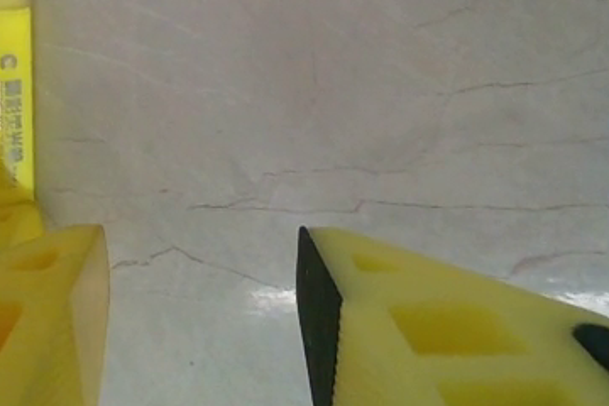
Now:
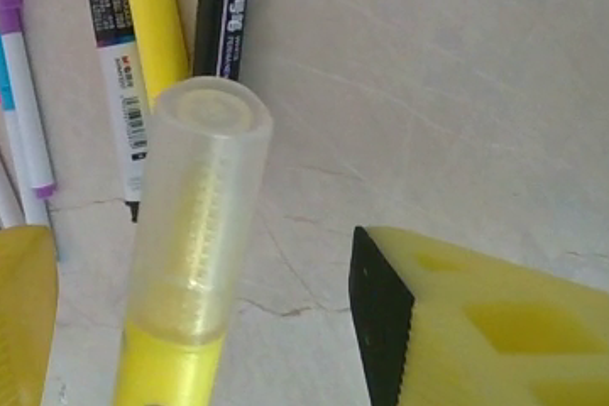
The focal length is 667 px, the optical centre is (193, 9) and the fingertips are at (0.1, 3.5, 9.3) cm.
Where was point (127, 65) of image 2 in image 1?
out of view
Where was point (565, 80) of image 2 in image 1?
[240, 22]
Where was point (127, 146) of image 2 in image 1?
out of view
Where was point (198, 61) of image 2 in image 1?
out of view
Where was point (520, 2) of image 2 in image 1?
out of view
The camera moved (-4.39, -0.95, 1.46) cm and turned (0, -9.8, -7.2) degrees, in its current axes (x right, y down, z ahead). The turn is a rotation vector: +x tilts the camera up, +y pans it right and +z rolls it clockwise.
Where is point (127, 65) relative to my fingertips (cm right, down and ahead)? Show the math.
Match in image 1: out of view, so can't triangulate
Estimated depth ≈ 23.0 cm
Right of the camera = (x - centre x) * depth / focal length = (127 - 193) * 23.0 / 667 = -2.3 cm
Down from the camera = (y - centre y) * depth / focal length = (65 - 9) * 23.0 / 667 = 1.9 cm
From the fingertips = (right, down, depth) - fingertips = (-2.3, 1.9, 23.0) - (0.1, 3.5, 9.3) = (-2.4, -1.6, 13.7) cm
Would closing now pinch that exact spot? no
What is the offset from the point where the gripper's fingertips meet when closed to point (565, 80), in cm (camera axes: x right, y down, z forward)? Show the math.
Match in image 1: (240, 22)
Lens distortion: small
Without the rotation = (240, 22) rotated by (0, 9.8, 7.2) degrees = (355, 36)
Disparity in x = 355 - 565 = -210 px
Pixels from centre = 355 - 193 = 162 px
Depth = (focal length * move right - pixels from centre * move ahead) / disparity = (667 * (-4.39) - 162 * 1.46) / (-210) = (-2928.13 - 236.52) / (-210) = -3164.65 / (-210) = 15.1 cm
Right of the camera = (x - centre x) * depth / focal length = (565 - 193) * 15.1 / 667 = 8.4 cm
Down from the camera = (y - centre y) * depth / focal length = (80 - 9) * 15.1 / 667 = 1.6 cm
From the fingertips = (right, down, depth) - fingertips = (8.4, 1.6, 15.1) - (0.1, 3.5, 9.3) = (8.3, -1.9, 5.8) cm
Would closing now pinch that exact spot? no
